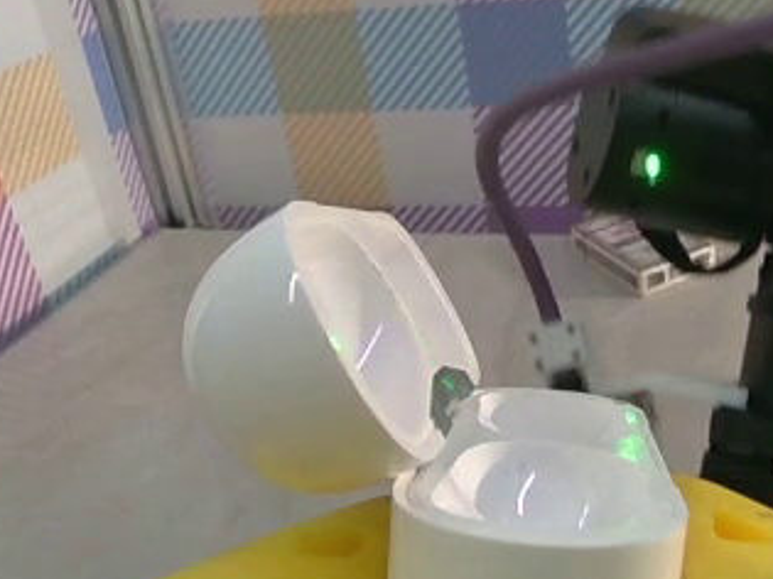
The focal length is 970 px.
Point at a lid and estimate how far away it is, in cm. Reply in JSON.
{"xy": [327, 354], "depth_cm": 6.1}
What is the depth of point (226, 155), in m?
0.880
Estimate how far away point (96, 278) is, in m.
0.811
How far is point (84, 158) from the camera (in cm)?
80.0
